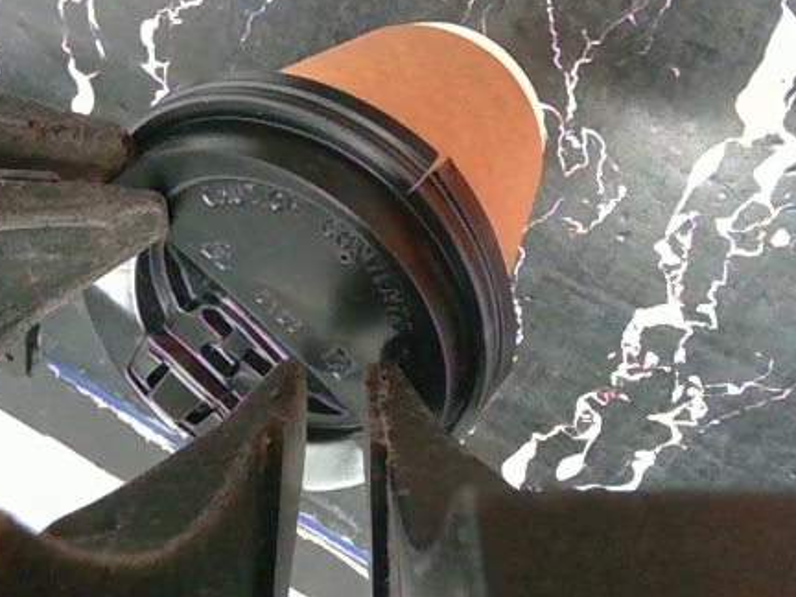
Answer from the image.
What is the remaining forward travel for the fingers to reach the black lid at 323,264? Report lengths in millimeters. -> about 9 millimeters
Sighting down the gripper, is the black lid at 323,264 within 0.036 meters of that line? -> yes
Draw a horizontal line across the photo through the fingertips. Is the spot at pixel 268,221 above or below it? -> above
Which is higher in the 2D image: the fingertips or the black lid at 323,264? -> the black lid at 323,264
